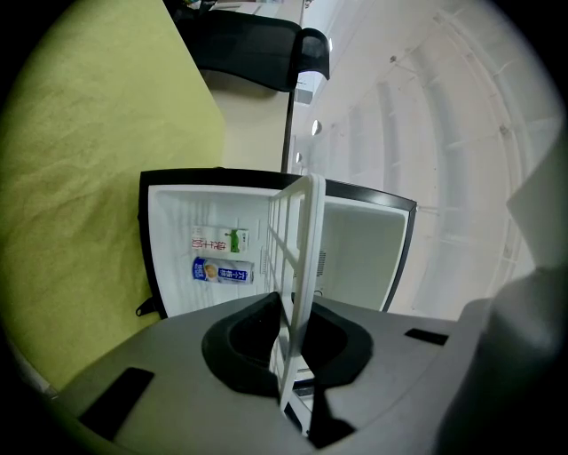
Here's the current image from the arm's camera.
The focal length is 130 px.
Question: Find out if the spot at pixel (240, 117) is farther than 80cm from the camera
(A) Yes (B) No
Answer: (B) No

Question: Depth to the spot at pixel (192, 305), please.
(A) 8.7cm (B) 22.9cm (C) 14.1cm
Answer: (B) 22.9cm

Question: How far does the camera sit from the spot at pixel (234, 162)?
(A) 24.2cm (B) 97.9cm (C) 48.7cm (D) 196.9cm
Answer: (C) 48.7cm

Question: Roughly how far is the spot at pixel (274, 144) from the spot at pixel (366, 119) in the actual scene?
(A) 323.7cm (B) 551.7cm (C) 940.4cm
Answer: (A) 323.7cm

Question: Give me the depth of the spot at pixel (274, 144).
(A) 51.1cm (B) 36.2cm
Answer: (A) 51.1cm

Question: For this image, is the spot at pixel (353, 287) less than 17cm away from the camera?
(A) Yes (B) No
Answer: (B) No

